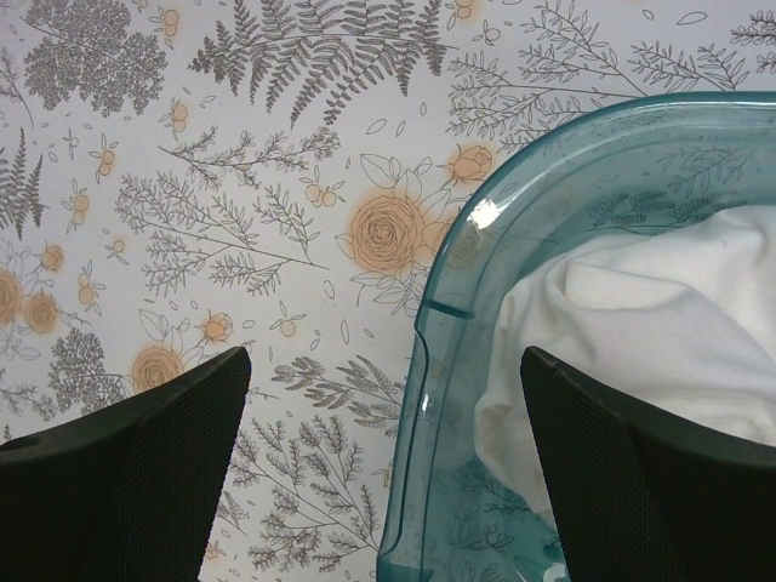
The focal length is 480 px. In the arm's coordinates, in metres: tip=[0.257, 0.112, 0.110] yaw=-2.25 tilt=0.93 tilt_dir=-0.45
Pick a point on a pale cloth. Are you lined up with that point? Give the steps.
Pale cloth: at (667, 315)
Where the gripper would land if lowered straight down: (405, 350)
Offset right in the image ≈ 0.086 m
Offset up in the image ≈ 0.013 m
Image right, in the arm's axes = (cos(yaw), sin(yaw)) = (cos(-2.25), sin(-2.25)) = (-0.628, -0.778)
Image up, in the arm's axes = (-sin(yaw), cos(yaw)) = (0.778, -0.628)
Move = offset right × image right + offset up × image up = 0.086 × (-0.628, -0.778) + 0.013 × (0.778, -0.628) = (-0.044, -0.075) m
New position = tip + move = (0.257, 0.112) + (-0.044, -0.075) = (0.213, 0.037) m
Distance to move = √((-0.044)² + (-0.075)²) = 0.087 m
Lined up (within 0.02 m)? 0.087 ≥ 0.02, so no
